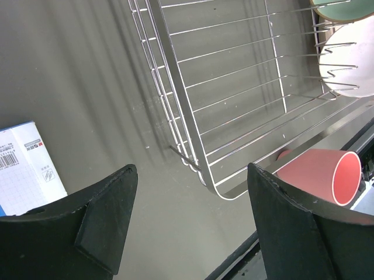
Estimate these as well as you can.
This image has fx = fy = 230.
Please report the left/right offset of the pink cup at pixel (315, 175) from the gripper. Roughly is fine.
Answer:
Right: 176 millimeters
If we only count the gripper's forward direction, how far is the white printed box at pixel (23, 166) from the fingertips? Roughly is fine.
Answer:
30 millimeters
if the hand moves 50 millimeters straight ahead, does it still fall short of the pink cup at pixel (315, 175)
Answer yes or no.
Answer:
Yes
